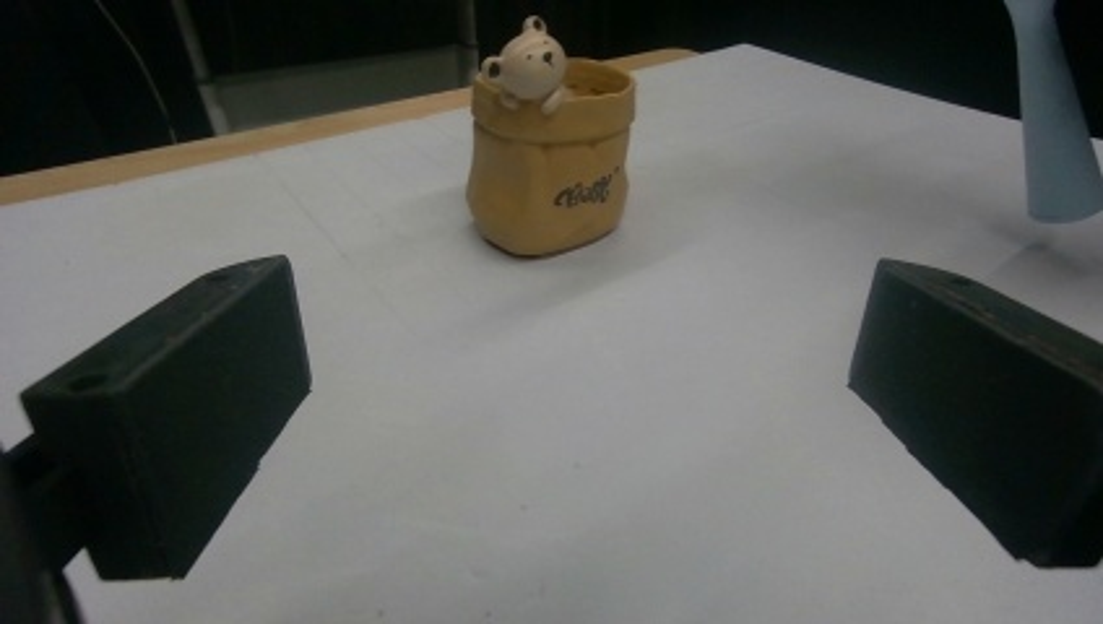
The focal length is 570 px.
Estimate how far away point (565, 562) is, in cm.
16.3
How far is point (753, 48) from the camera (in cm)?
61.9
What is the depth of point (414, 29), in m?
1.676
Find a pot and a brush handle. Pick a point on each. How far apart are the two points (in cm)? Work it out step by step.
Pot: at (552, 157), depth ≈ 25.3 cm
Brush handle: at (1052, 118), depth ≈ 25.3 cm
Gap across the image ≈ 22.6 cm
Depth gap = 25.3 - 25.3 = 0.0 cm
Distance = √(gap across the image² + depth gap²) = √(22.6² + 0.0²) = 22.6 cm
